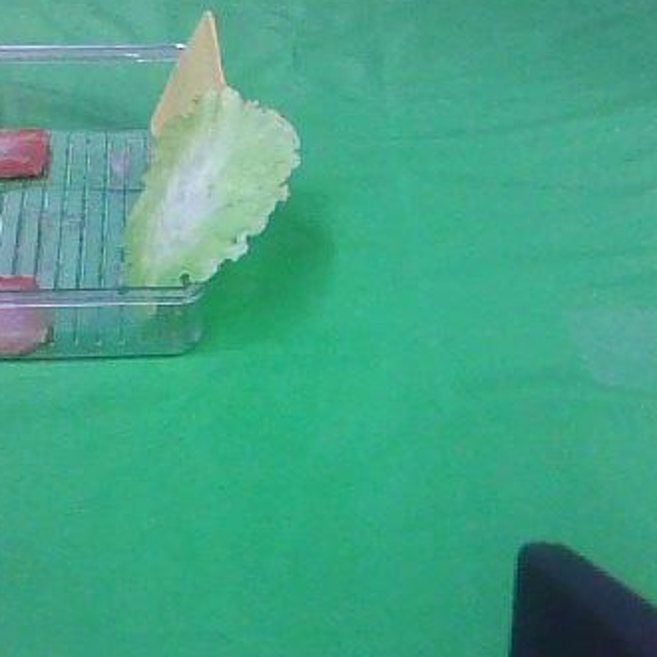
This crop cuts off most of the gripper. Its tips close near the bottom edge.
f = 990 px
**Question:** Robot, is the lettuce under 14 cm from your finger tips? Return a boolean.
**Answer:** false

